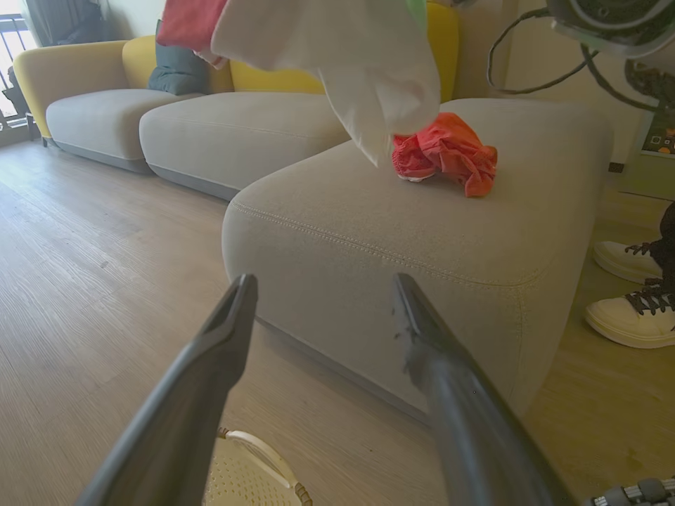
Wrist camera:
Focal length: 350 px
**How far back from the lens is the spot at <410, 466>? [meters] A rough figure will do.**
around 0.54 meters

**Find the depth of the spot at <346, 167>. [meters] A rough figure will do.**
around 0.62 meters

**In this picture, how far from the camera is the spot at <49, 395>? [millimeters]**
around 668 millimeters

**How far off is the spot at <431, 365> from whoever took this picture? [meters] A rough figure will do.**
around 0.08 meters

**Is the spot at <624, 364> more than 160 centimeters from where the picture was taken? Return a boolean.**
false

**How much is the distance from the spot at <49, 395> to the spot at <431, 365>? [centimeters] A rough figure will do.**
around 88 centimeters

